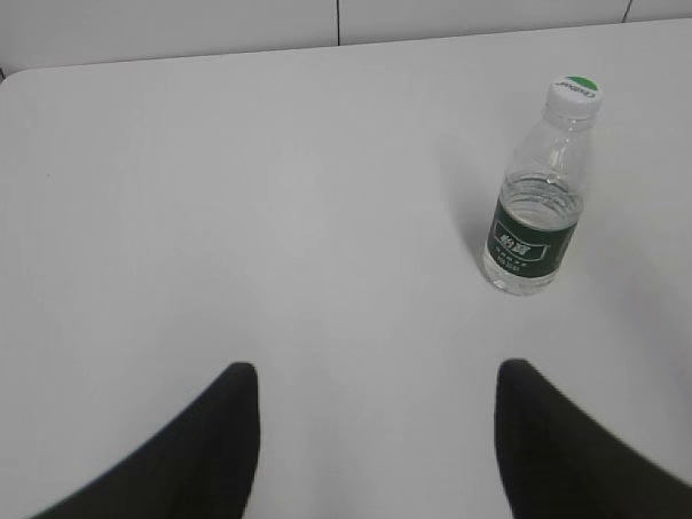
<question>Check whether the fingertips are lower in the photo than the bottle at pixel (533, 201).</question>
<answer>Yes.</answer>
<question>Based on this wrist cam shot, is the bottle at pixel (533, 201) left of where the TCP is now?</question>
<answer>No.</answer>
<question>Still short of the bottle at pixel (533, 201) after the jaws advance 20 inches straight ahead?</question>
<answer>No.</answer>
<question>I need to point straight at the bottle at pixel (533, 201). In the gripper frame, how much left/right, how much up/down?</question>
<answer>4.2 inches right, 1.5 inches down.</answer>
